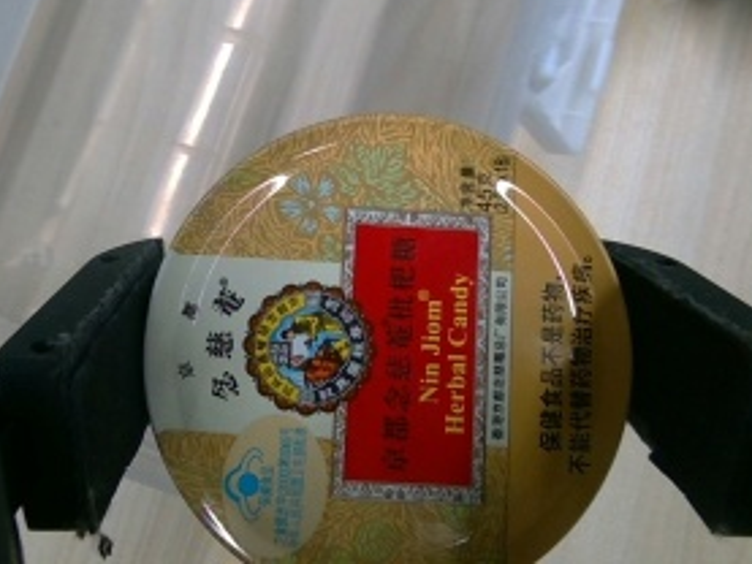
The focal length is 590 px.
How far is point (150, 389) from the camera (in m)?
0.08
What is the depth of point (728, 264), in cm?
24.7
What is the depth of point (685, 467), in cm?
7.7
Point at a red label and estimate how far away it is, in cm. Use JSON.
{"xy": [411, 429], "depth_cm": 8.1}
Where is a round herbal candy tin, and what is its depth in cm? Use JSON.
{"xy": [386, 332], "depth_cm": 8.2}
